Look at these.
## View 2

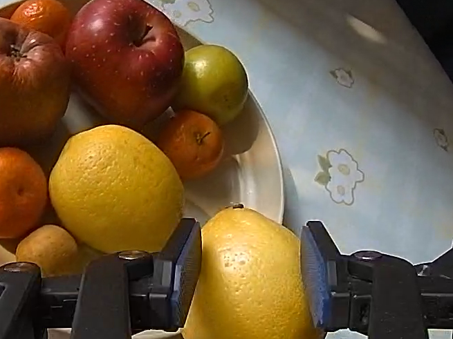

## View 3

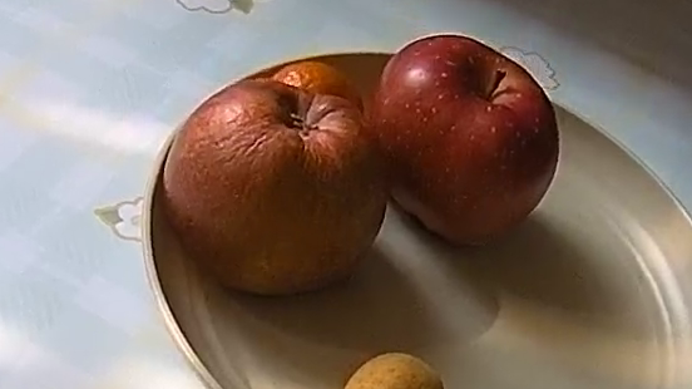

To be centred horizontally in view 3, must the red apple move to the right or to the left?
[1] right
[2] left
2

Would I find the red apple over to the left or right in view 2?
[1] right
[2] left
2

